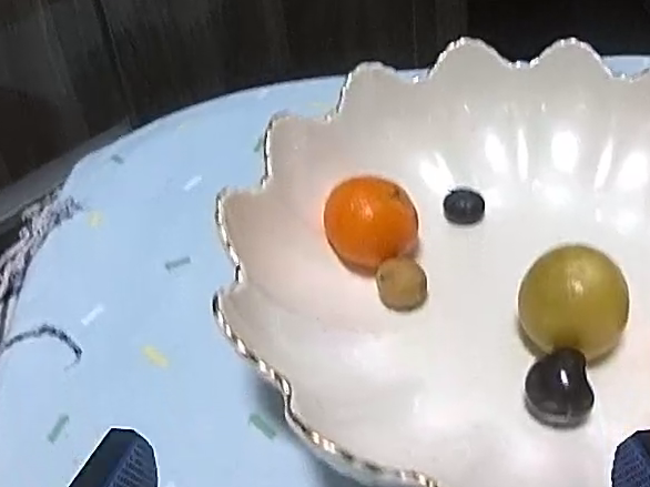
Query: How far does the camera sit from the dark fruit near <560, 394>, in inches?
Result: The dark fruit near <560, 394> sits about 10.0 inches away.
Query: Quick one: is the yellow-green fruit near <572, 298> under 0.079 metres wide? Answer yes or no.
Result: yes
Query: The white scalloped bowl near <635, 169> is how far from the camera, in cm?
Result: Its depth is about 35.3 centimetres.
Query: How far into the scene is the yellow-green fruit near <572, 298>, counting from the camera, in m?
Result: Approximately 0.264 metres.
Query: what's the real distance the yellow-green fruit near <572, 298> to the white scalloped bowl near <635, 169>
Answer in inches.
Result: They're about 5.0 inches apart.
